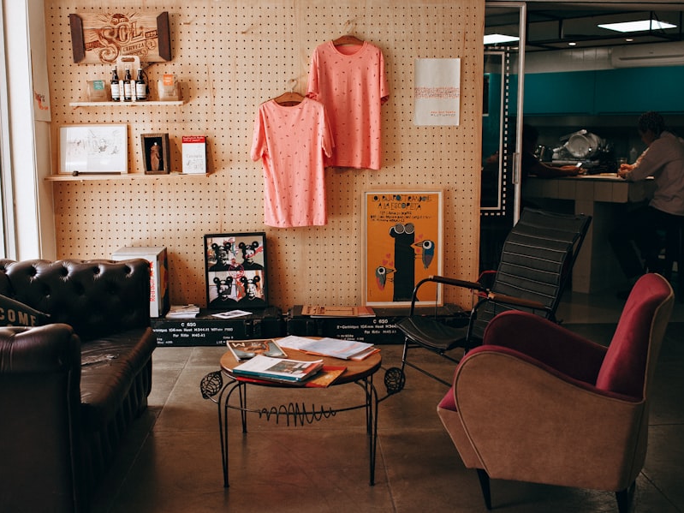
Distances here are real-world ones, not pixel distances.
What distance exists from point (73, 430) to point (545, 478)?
5.76 feet

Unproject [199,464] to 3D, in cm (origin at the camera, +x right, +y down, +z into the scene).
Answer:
(-66, 96, 338)

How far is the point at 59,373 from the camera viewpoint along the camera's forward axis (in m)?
2.59

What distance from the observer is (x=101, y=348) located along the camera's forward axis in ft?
12.0

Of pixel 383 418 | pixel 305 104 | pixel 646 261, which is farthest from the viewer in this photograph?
pixel 646 261

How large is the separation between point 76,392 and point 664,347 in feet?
13.9

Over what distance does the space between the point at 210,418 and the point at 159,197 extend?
6.92 feet

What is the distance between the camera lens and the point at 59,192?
540 cm

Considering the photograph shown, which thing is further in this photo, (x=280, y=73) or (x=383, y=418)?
(x=280, y=73)

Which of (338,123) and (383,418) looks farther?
(338,123)

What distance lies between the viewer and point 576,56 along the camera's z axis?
33.1 feet

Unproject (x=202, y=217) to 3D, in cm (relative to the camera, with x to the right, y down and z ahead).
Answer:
(-105, -29, 548)

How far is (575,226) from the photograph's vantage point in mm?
4227

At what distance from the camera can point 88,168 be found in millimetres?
5336

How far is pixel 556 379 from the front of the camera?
2615 mm

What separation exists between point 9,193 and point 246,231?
166 centimetres

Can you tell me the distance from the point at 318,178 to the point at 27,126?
2.04 m

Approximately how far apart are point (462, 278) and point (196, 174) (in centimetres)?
218

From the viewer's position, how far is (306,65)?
5352 mm

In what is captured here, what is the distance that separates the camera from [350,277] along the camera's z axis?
562 centimetres

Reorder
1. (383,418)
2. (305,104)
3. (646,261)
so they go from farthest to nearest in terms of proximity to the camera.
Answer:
(646,261)
(305,104)
(383,418)

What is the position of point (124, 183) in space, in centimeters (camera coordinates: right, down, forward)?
(-162, -54, 544)

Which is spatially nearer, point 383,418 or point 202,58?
point 383,418
